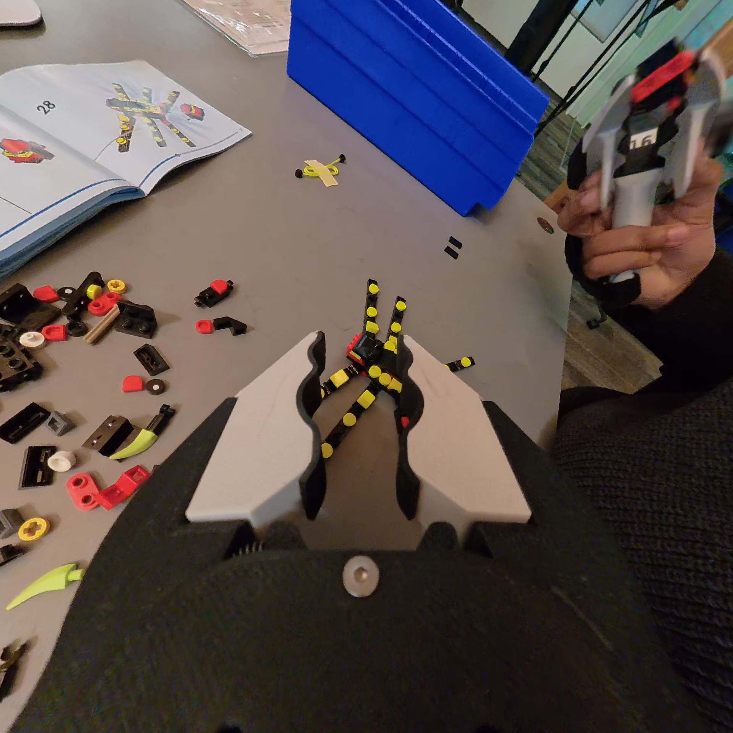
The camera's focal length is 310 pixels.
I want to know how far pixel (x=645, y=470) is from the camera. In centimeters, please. I'd estimate 19.1 centimeters.
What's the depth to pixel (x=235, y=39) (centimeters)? Maybe 33.7 centimeters.
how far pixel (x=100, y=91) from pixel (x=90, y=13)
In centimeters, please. It comes to 12.1 centimeters.
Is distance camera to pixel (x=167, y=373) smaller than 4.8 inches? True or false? False.
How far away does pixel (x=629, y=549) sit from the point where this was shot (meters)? Its depth is about 0.168 meters.
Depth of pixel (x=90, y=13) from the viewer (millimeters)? The depth is 262 millimeters.
